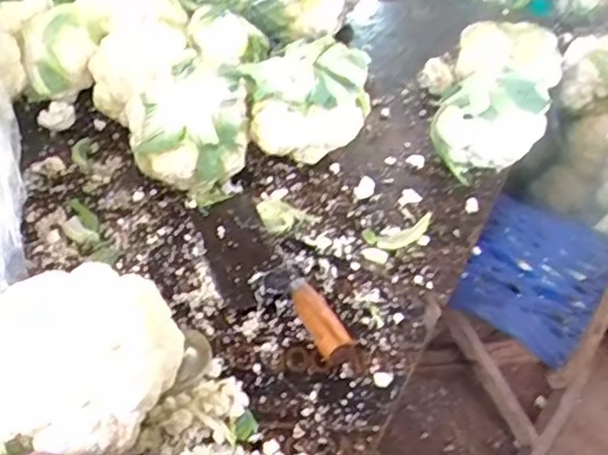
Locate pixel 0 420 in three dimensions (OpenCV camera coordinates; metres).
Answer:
(-0.229, 0.146, 0.490)

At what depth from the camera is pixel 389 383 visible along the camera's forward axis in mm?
630

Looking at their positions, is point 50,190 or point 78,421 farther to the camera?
point 50,190

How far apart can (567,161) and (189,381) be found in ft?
3.723

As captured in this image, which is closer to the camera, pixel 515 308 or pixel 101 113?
pixel 515 308

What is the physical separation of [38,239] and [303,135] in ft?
1.197

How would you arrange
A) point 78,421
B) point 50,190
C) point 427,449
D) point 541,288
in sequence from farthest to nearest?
point 427,449, point 541,288, point 50,190, point 78,421

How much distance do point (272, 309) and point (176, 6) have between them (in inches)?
24.32

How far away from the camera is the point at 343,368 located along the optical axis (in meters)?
0.641

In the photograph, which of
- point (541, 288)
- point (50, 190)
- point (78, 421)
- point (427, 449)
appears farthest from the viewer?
point (427, 449)

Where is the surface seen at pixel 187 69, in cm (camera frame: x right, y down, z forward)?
(-15.3, -20.8, 85.9)

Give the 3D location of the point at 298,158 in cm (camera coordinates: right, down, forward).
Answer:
(-0.7, -9.8, 92.2)

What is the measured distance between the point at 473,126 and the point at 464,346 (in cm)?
33.1

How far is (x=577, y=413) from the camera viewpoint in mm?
1119

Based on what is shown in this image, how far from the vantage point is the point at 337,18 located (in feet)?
4.243

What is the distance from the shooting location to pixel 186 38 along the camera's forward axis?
1015 mm

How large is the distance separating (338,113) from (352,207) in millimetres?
129

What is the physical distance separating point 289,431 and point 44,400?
21.3 cm

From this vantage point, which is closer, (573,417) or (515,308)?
(515,308)

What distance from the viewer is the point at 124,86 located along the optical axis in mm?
913

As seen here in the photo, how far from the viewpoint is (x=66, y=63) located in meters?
0.958

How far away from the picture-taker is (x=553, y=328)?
0.854 meters

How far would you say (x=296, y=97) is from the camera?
86.5 centimetres
